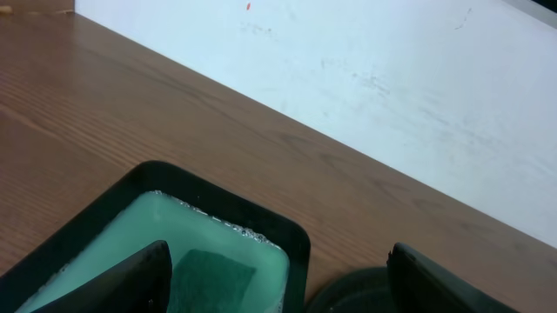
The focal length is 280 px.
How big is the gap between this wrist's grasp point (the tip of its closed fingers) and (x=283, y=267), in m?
0.206

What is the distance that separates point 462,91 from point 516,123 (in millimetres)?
125

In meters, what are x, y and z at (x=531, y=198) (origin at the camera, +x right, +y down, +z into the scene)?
(0.539, 0.090, 0.601)

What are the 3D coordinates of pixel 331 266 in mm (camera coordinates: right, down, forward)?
(59, 127, 327)

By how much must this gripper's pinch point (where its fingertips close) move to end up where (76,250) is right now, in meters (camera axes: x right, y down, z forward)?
(-0.157, 0.039, 0.121)

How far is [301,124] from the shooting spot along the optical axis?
60.8cm

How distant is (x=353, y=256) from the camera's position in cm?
35.6

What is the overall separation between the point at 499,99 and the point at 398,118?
181mm

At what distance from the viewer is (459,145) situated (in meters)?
0.576

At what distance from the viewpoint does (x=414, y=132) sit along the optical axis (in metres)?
0.580

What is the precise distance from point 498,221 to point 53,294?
795 mm

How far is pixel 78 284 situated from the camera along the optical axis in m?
0.205

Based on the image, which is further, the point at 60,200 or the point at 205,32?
the point at 205,32

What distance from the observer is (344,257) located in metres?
0.347

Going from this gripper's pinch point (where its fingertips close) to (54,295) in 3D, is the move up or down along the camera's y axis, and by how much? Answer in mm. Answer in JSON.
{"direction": "down", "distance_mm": 62}

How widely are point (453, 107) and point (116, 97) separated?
1.945ft

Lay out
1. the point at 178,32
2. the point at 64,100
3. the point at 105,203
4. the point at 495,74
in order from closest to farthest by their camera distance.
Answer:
the point at 105,203 → the point at 64,100 → the point at 495,74 → the point at 178,32

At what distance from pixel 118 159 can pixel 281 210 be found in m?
0.204

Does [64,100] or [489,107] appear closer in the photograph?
[64,100]

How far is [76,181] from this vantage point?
0.908ft

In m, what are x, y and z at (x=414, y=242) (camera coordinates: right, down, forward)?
(0.208, 0.133, 0.437)

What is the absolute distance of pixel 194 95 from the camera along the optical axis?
0.519m

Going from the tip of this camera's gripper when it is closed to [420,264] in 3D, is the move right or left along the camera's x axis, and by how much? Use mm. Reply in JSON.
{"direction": "right", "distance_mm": 39}

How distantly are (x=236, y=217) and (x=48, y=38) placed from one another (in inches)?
18.10

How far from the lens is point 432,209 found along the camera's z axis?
21.56 inches

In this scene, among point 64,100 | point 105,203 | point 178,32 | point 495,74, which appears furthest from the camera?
point 178,32
